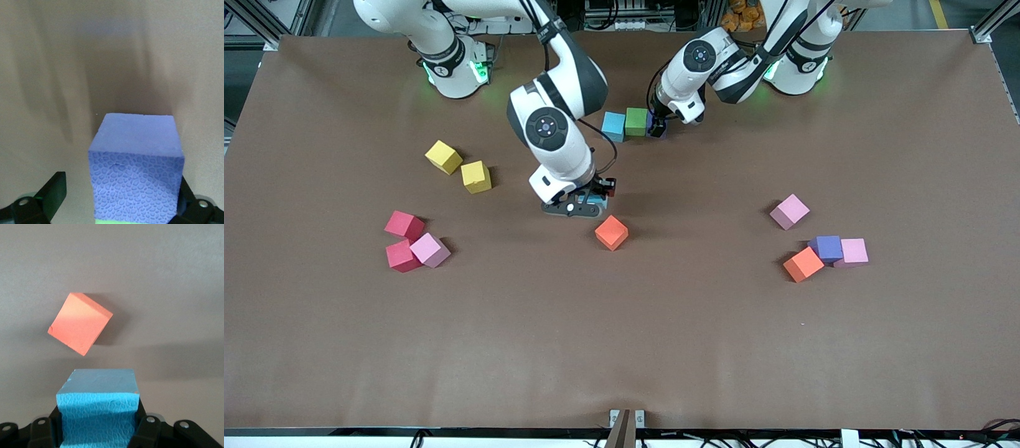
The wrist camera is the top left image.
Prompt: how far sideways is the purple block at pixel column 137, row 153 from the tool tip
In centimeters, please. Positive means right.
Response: 1.4

